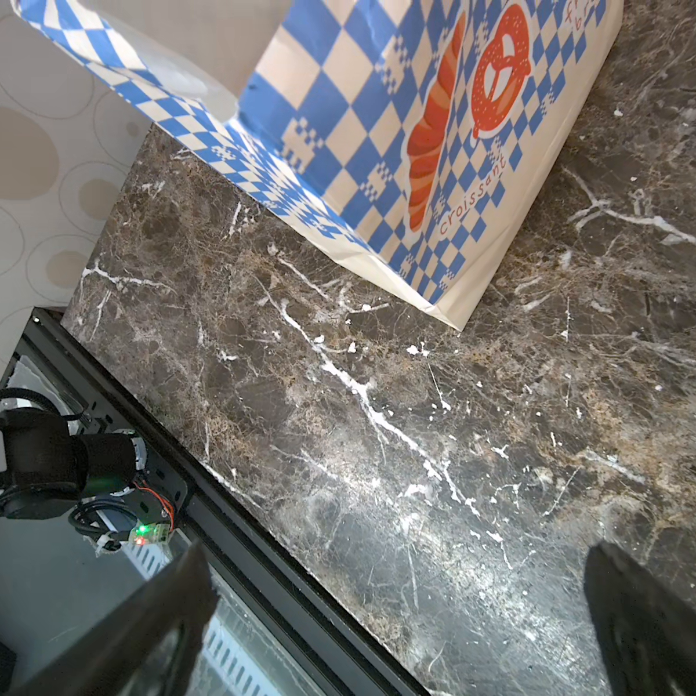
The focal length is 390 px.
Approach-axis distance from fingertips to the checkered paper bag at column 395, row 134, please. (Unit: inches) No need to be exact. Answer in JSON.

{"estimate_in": 3}

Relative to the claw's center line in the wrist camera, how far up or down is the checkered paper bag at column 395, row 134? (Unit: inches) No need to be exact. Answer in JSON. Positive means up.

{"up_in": 3}

